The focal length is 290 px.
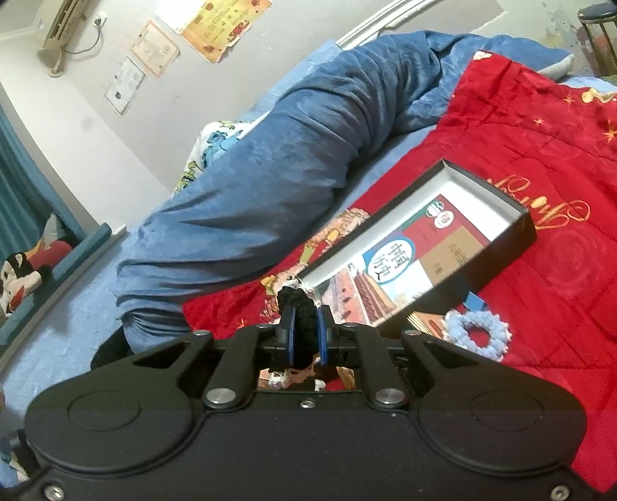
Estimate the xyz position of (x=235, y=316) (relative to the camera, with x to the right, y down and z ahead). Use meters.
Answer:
(-0.163, 0.167, 0.627)

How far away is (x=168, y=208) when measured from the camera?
2.327ft

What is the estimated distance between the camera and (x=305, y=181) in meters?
0.643

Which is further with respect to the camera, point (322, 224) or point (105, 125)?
point (105, 125)

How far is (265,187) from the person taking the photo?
0.633 meters

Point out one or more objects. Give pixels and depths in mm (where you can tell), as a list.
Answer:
- black crocheted scrunchie (299,308)
- box (501,246): 229 mm
- light blue scrunchie (478,333): 216 mm
- stool (599,12)

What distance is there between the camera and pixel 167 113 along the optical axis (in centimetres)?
118.2

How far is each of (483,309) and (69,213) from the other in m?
1.487

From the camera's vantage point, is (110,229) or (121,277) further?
(110,229)

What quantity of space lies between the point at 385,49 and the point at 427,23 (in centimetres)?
49.2

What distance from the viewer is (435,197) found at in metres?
0.403

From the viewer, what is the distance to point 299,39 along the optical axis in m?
0.941

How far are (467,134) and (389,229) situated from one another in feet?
0.844

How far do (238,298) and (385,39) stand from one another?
77.6 centimetres

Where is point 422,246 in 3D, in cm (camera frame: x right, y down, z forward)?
(15.3, 0.3, 36.1)

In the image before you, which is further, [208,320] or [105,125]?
[105,125]

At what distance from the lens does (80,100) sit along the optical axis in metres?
1.134

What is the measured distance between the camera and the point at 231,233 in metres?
0.670
